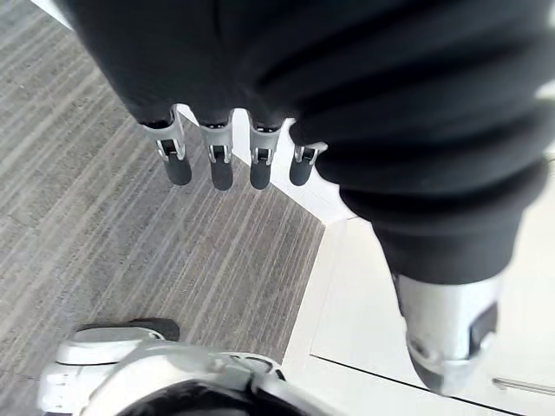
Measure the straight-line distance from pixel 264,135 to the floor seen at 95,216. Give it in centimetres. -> Best guess: 55.2 centimetres.
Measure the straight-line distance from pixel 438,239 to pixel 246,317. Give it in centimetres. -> Best guess: 66.3 centimetres.
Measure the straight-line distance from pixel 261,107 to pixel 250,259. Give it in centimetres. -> Best guess: 64.7 centimetres.
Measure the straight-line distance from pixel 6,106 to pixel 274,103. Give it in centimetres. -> Best guess: 70.2 centimetres.
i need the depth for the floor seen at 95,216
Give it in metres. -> Around 0.540 metres.
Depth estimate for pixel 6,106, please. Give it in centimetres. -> Depth: 49.1 centimetres.
